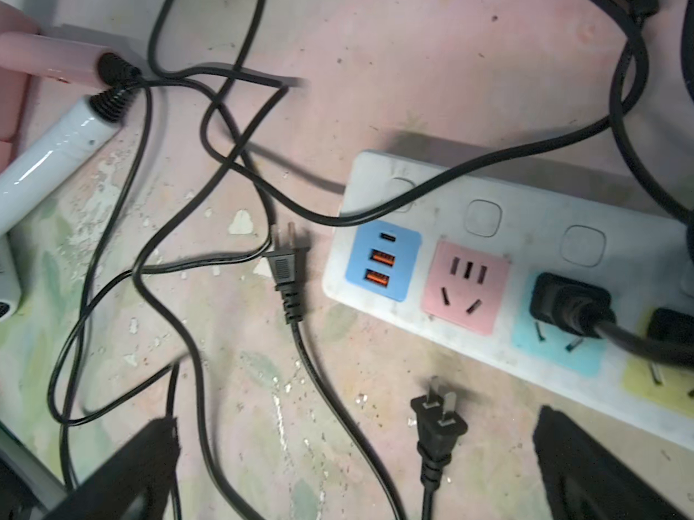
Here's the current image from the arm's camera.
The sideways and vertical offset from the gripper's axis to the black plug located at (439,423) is 4.5 cm right and 7.9 cm down.
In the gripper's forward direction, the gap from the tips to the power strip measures 8.9 cm.
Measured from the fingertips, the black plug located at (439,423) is 10.9 cm away.
